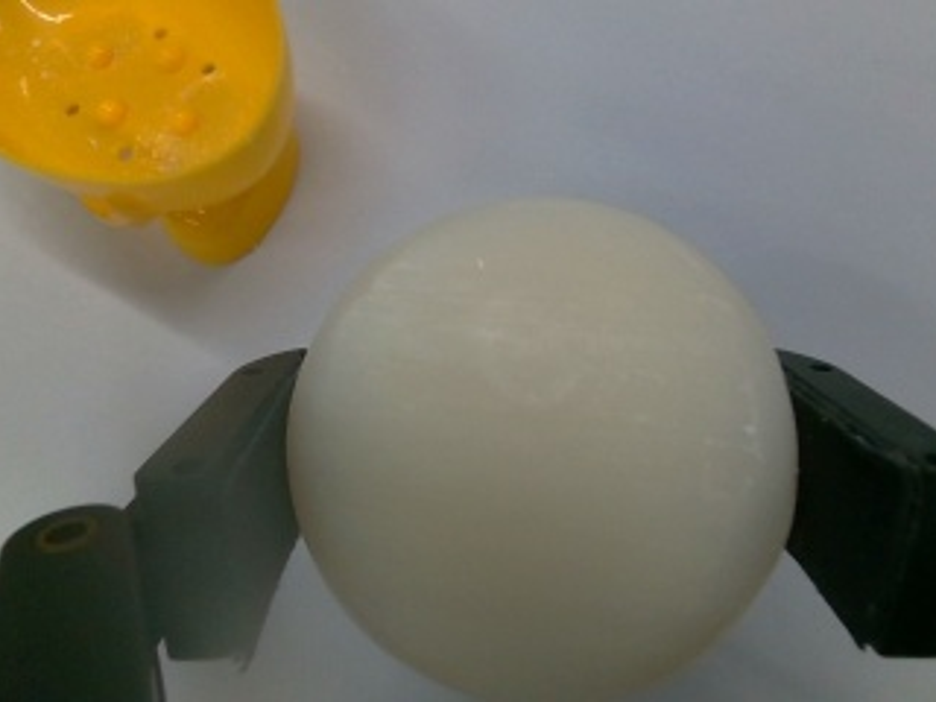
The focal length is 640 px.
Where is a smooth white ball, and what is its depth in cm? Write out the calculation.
Pixel: (545, 443)
Edge pixels: (365, 274), (721, 630)
Size in the image = sqrt((721 - 365)^2 + (630 - 274)^2) = 503 px
Real size: about 6.0 cm
Depth = focal length * real size / size in the image = 640 * 6.0 / 503 = 7.6 cm
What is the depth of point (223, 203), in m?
0.158
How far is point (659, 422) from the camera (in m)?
0.072
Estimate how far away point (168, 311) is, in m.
0.179
